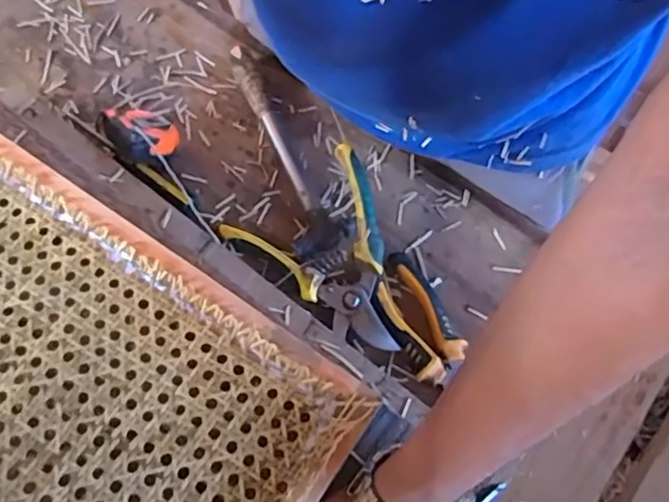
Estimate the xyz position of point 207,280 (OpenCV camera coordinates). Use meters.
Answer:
(-0.088, 0.020, 0.445)

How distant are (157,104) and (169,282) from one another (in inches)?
10.66

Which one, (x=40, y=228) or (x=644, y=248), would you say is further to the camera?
(x=40, y=228)

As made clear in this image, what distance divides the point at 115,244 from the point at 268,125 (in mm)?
230

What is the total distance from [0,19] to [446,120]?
0.54m

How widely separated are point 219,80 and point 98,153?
0.15 metres

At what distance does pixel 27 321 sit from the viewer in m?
0.42

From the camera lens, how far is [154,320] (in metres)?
0.43

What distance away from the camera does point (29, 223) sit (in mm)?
459

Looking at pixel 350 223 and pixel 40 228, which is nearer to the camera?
pixel 40 228

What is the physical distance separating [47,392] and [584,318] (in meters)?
0.32

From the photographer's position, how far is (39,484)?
0.38 m

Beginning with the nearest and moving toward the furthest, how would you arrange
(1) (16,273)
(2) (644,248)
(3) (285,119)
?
(2) (644,248) < (1) (16,273) < (3) (285,119)

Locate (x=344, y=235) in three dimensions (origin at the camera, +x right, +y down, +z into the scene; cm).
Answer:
(0.9, -1.4, 58.1)

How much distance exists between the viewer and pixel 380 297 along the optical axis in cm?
55.8

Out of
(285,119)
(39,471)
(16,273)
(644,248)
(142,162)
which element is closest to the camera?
(644,248)

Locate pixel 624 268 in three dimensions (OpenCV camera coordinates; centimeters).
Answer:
(11.9, 0.7, 26.3)

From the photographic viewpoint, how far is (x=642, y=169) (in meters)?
0.26

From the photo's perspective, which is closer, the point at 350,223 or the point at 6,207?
the point at 6,207

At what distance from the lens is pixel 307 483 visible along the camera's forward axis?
37.9cm

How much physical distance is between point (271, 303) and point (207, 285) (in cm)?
10.3

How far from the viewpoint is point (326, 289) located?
1.825ft

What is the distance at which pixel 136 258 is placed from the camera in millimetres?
448
